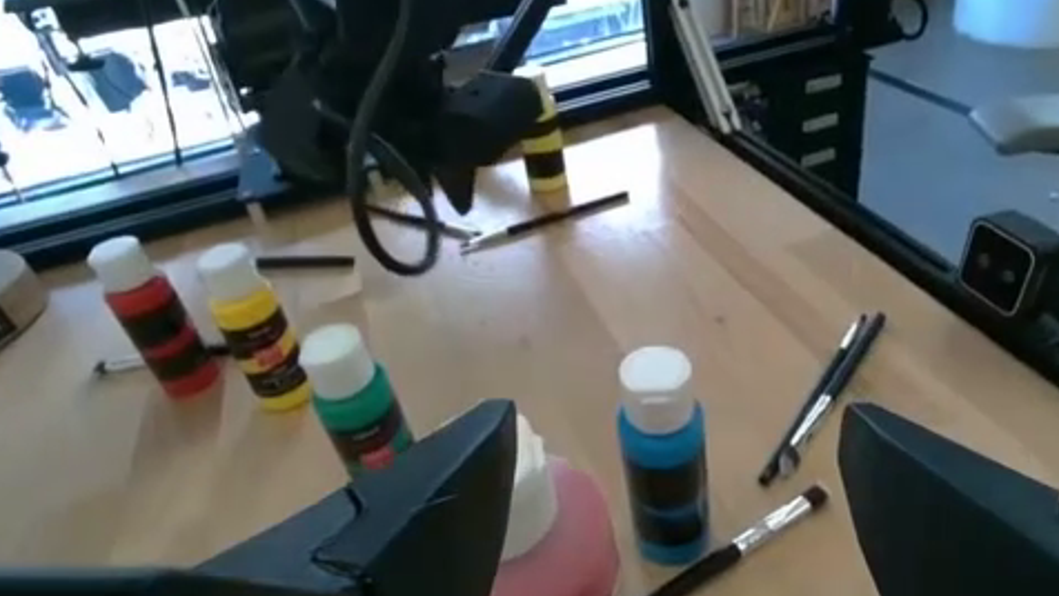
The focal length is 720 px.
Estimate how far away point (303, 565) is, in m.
0.06
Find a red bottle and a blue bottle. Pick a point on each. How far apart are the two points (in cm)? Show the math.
Red bottle: at (557, 554), depth: about 15.8 cm
Blue bottle: at (661, 454), depth: about 27.3 cm
Offset in the image plane: about 3.1 cm
Depth offset = 27.3 - 15.8 = 11.5 cm
Distance = sqrt(offset in the image plane^2 + depth offset^2) = sqrt(3.1^2 + 11.5^2) = 11.9 cm
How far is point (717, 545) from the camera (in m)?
0.32
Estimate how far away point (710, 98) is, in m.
0.67
